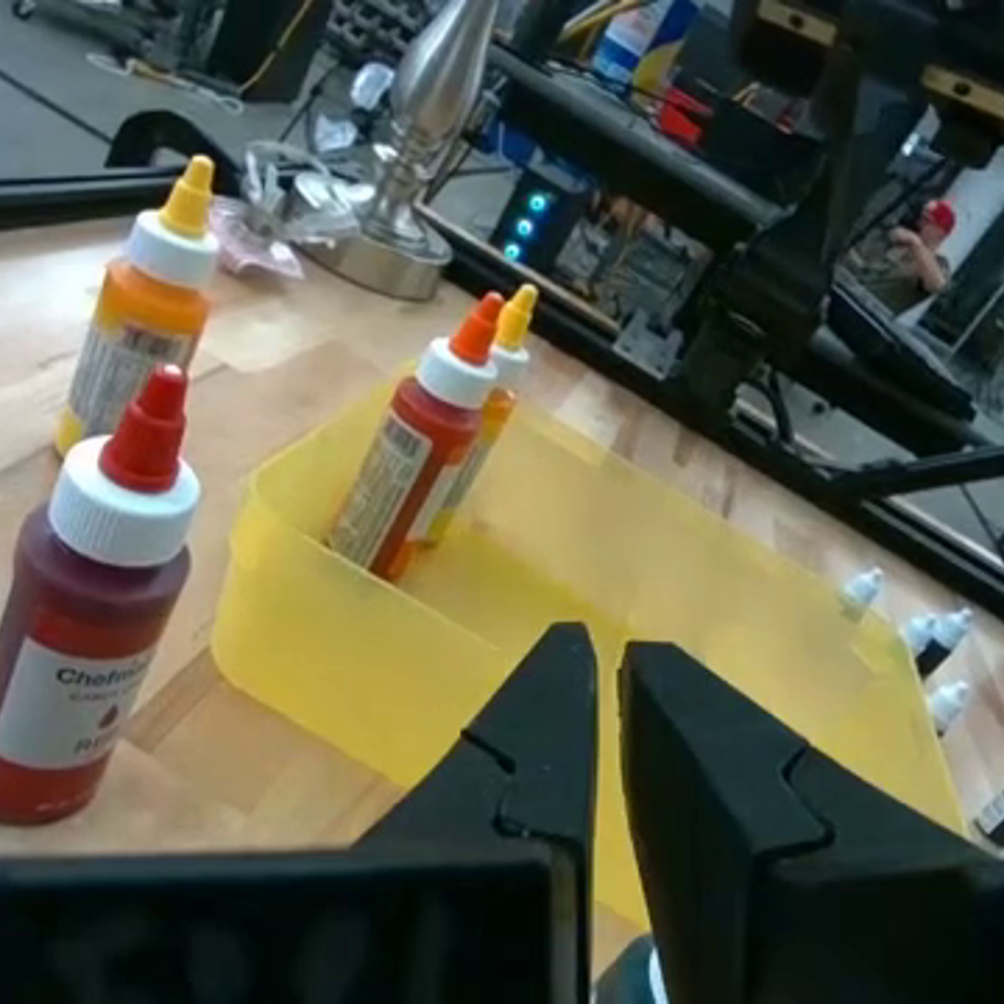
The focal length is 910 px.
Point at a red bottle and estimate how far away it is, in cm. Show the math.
Location: (101, 561)
Opposite edges: (14, 564), (164, 625)
Span in the image = sqrt((164 - 14)^2 + (625 - 564)^2) = 162 px
Real span ≈ 3.3 cm
Distance = focal length * real span / span in the image = 910 * 3.3 / 162 = 18.5 cm
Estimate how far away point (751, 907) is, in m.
0.062
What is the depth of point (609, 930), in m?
0.281
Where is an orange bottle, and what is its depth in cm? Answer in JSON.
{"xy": [151, 308], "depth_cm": 31.2}
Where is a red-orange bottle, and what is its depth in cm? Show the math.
Location: (419, 450)
Opposite edges: (389, 412), (467, 449)
Span in the image = sqrt((467 - 389)^2 + (449 - 412)^2) = 86 px
Real span ≈ 3.3 cm
Distance = focal length * real span / span in the image = 910 * 3.3 / 86 = 34.9 cm
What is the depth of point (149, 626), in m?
0.204
